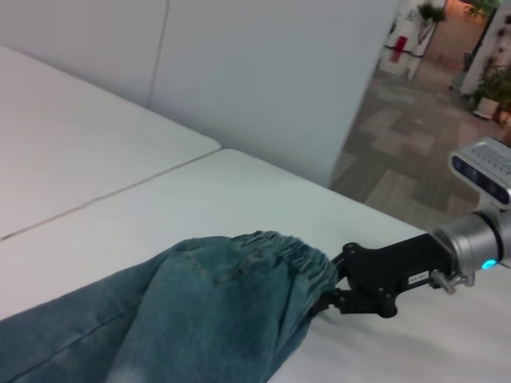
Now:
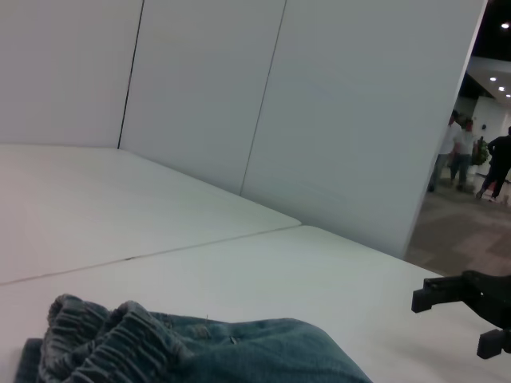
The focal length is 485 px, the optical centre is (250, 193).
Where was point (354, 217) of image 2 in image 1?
[279, 138]
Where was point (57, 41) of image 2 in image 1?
out of view
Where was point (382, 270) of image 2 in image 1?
[309, 207]
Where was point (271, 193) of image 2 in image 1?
[184, 105]
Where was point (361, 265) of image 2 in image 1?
[288, 203]
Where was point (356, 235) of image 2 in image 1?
[280, 158]
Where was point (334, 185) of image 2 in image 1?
[258, 101]
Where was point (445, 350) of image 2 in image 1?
[380, 320]
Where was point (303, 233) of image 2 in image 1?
[224, 161]
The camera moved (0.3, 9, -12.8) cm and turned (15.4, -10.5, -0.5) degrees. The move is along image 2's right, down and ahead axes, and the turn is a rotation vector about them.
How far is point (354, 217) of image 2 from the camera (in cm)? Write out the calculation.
In image 1: (279, 138)
Lens distortion: small
Without the rotation = (279, 138) rotated by (-15.4, 10.5, 0.5) degrees = (371, 271)
Parallax in y = 271 - 217 = 54 px
Pixels from centre = 271 - 193 = 78 px
Depth = (focal length × move down - pixels from centre × move ahead) / parallax = (485 × 9 - 78 × (-12.8)) / 54 = (4365 - (-998.4)) / 54 = 5363.4 / 54 = 99.3 cm
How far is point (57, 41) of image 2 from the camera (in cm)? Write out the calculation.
In image 1: out of view, so can't triangulate
Estimated depth ≈ 108.1 cm
